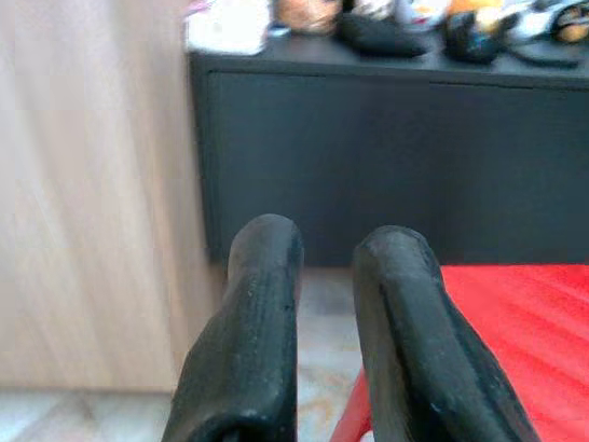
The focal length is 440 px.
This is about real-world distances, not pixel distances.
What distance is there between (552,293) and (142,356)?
51.8cm

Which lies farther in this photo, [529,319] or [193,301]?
[193,301]

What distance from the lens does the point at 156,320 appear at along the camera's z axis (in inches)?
22.70

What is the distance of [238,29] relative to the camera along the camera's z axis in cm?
54.2

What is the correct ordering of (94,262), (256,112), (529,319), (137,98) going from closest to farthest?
(529,319)
(137,98)
(94,262)
(256,112)

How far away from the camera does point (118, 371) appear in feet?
2.09

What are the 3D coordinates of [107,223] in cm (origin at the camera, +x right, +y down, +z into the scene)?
(-21.1, 0.2, 49.0)

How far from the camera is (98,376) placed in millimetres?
647

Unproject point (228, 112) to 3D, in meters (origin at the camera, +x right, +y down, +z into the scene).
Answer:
(-0.089, -0.146, 0.586)

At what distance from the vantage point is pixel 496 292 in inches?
15.08

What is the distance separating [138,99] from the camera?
0.41 metres

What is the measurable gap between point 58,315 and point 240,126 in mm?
348

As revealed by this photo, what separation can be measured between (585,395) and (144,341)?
50.9 cm

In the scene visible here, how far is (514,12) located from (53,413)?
3.411 ft

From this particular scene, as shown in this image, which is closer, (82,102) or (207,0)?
(82,102)

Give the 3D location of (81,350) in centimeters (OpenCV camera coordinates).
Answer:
(-30.2, 18.4, 61.3)

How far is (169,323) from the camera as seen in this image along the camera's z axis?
57.9cm

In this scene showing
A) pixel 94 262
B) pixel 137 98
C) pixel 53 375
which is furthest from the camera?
pixel 53 375

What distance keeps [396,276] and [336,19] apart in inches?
27.80

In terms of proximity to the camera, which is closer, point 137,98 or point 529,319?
point 529,319

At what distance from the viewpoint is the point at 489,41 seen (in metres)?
0.59

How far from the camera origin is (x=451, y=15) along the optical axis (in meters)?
0.81

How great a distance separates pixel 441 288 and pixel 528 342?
0.31 meters
